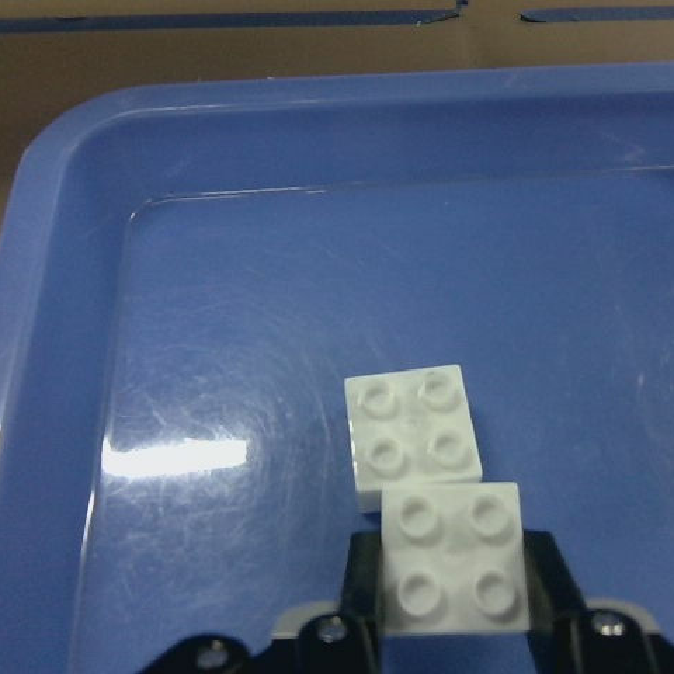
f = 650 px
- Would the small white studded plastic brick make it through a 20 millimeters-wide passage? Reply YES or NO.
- NO
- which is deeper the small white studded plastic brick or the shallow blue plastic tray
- The shallow blue plastic tray
